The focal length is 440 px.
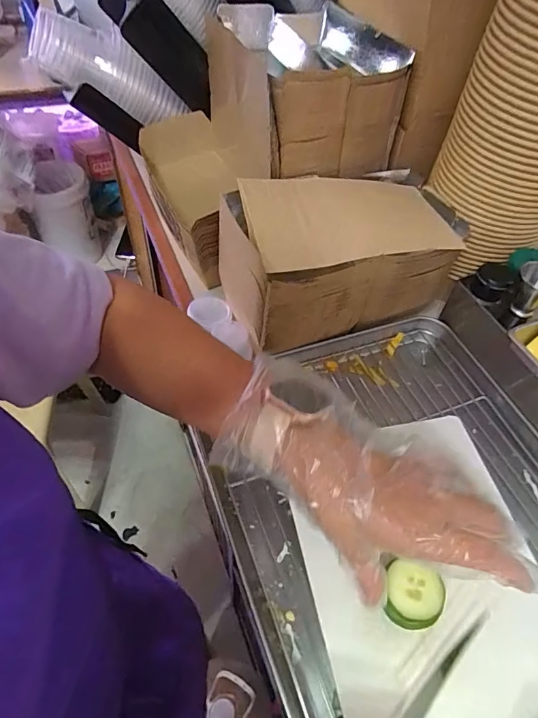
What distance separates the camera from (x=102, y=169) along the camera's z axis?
119.0cm

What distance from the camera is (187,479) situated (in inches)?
51.95

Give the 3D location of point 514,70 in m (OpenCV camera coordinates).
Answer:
(0.215, -0.252, 0.388)

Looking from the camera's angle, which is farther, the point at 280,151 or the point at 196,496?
the point at 196,496

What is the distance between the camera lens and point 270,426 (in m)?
0.274

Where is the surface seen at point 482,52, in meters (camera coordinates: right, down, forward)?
(0.193, -0.277, 0.400)

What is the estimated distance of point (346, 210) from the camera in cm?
44.8

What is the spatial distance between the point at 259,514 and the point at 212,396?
13.9 cm

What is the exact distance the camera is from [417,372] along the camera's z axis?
19.15 inches

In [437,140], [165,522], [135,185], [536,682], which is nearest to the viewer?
[536,682]

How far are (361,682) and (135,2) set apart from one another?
0.670 meters

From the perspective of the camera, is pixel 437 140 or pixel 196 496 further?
pixel 196 496

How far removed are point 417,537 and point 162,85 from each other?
55.5 centimetres

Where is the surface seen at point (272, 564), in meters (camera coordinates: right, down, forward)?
(0.002, 0.166, 0.358)

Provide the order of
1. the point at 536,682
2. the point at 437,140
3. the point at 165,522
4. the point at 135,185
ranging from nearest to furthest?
the point at 536,682 → the point at 437,140 → the point at 135,185 → the point at 165,522

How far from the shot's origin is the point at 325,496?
0.863 feet

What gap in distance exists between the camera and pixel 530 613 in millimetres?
338

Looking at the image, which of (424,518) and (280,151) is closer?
(424,518)

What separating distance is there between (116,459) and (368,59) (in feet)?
3.948

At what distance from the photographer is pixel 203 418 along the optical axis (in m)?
0.305

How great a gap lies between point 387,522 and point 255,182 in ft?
1.119

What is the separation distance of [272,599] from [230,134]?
1.690ft

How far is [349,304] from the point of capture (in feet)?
1.438
